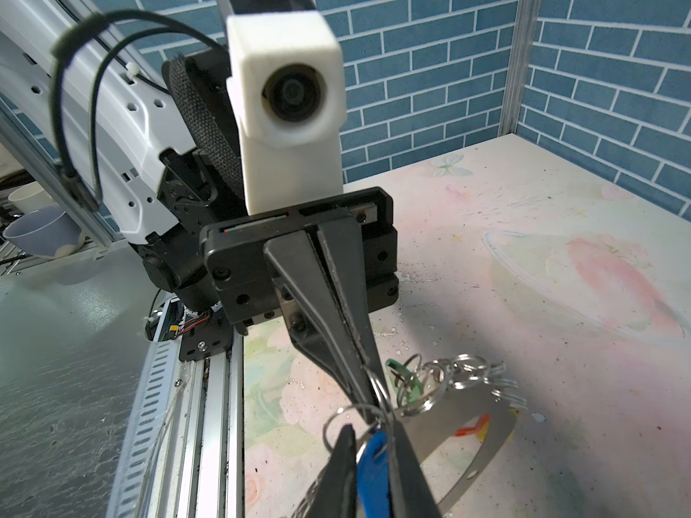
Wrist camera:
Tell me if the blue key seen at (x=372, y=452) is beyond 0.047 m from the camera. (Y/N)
Y
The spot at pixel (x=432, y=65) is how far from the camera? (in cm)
66.2 cm
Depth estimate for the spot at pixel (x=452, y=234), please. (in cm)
50.4 cm
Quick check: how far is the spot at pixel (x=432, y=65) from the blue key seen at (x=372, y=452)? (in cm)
76.7 cm
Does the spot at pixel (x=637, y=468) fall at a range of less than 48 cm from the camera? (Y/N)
Y
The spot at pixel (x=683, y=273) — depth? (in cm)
36.0 cm
